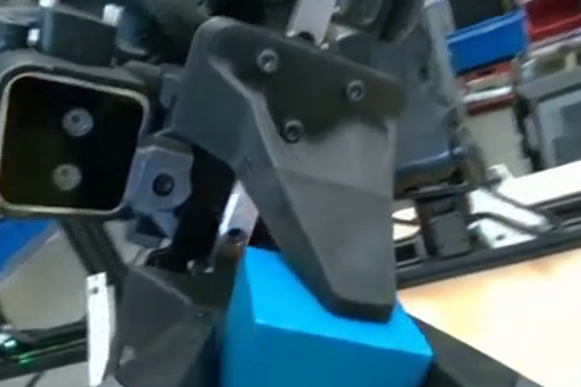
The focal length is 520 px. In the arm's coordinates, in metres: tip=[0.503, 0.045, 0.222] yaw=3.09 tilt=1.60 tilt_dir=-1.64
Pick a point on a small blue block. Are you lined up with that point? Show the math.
Small blue block: pixel (322, 375)
Where the gripper would land if lowered vertically: (297, 330)
Offset right in the picture ~ 0.003 m
Offset up in the picture ~ -0.026 m
Picture right, in the arm's axes = (cos(yaw), sin(yaw)) = (cos(3.09), sin(3.09)) = (-0.999, 0.052)
Picture up, in the arm's axes = (-sin(yaw), cos(yaw)) = (-0.052, -0.999)
Move = offset right * picture right + offset up * picture up = 0.003 * (-0.999, 0.052) + (-0.026) * (-0.052, -0.999) = (-0.002, 0.026) m
Goal = tip + move = (0.503, 0.045) + (-0.002, 0.026) = (0.501, 0.071) m
Length of the move = sqrt((-0.002)**2 + 0.026**2) = 0.026 m
Lined up (within 0.02 m)? 0.026 >= 0.02, so no
